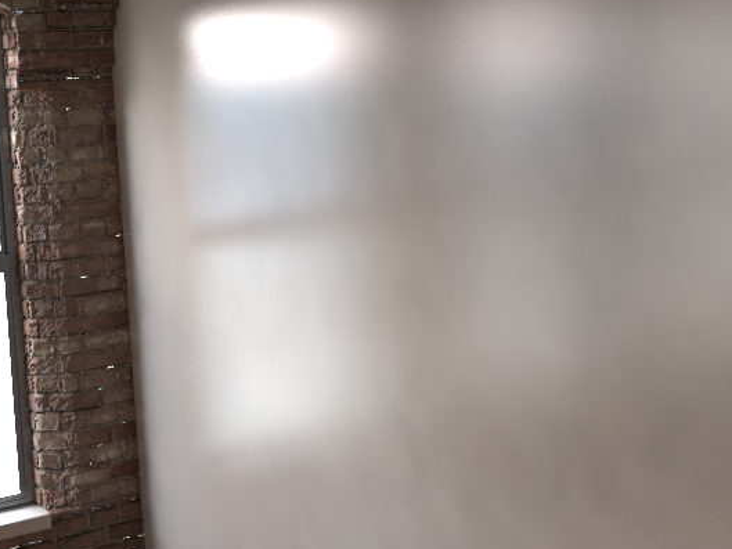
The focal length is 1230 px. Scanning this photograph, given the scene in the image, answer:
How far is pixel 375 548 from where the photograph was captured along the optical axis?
362 centimetres

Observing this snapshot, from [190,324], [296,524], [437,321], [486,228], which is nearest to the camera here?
[486,228]

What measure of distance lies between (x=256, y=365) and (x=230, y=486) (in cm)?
55

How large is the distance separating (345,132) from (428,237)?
1.53ft

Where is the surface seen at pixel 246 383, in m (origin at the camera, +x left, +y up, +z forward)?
(0.41, -0.37, 4.21)

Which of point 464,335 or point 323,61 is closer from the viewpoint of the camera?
point 464,335

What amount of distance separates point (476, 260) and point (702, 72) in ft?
2.80

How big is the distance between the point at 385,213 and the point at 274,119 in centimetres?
66

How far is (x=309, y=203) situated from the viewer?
3687 millimetres

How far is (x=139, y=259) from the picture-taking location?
4.93 m

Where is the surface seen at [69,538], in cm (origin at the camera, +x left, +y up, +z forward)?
(120, -107, 507)

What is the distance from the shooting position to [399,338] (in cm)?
336

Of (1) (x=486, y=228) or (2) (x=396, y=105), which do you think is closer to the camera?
(1) (x=486, y=228)

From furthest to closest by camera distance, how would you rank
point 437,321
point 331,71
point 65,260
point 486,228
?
point 65,260
point 331,71
point 437,321
point 486,228

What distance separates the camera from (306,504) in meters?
3.95

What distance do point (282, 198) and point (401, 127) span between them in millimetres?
721

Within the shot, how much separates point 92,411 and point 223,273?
3.80ft

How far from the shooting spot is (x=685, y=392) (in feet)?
8.20

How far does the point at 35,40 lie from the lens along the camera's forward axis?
4715 millimetres

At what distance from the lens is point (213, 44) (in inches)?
162

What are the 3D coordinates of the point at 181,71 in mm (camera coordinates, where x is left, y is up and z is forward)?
(664, 732, 4354)

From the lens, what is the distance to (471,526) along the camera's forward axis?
10.5ft

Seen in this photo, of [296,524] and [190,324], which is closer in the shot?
[296,524]
